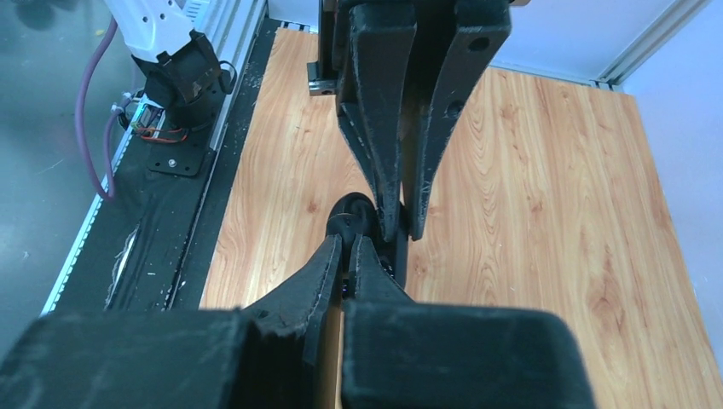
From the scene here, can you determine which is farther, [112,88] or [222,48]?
[222,48]

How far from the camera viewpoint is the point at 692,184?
1.907 feet

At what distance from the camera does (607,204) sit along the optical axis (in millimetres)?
598

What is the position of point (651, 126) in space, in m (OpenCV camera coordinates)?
(0.548, -0.141, 0.675)

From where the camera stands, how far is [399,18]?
12.1 cm

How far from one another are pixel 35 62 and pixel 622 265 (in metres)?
0.948

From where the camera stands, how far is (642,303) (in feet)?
1.740

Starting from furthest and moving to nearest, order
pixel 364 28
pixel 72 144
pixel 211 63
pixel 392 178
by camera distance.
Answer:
pixel 72 144 → pixel 211 63 → pixel 392 178 → pixel 364 28

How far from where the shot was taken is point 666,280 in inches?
21.74

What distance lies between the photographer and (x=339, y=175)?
549 millimetres

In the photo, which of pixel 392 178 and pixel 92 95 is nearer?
pixel 392 178

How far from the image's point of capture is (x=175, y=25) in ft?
1.316

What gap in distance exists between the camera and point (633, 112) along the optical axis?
0.702 m

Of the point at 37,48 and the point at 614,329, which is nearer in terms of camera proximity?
the point at 614,329

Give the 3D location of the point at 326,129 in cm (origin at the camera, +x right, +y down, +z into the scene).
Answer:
(-4.9, -11.5, 58.0)

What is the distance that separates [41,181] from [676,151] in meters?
0.974

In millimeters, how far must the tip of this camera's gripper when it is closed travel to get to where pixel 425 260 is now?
380

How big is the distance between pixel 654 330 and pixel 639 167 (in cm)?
28.6

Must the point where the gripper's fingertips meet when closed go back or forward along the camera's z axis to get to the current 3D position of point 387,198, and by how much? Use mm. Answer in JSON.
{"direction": "forward", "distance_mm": 34}

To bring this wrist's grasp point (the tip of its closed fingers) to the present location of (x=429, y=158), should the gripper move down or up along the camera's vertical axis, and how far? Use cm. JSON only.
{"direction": "up", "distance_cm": 3.8}

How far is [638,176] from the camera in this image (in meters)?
0.633

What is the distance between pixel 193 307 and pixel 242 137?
255 millimetres

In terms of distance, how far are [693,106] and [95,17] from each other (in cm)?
100.8

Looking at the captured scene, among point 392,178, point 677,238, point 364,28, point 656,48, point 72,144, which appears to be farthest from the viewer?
point 656,48

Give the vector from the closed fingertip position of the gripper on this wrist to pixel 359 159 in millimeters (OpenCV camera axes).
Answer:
(7, -42, 58)

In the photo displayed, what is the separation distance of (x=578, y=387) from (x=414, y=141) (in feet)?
0.485

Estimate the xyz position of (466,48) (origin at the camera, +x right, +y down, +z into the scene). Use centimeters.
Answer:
(3.9, -5.5, 13.1)
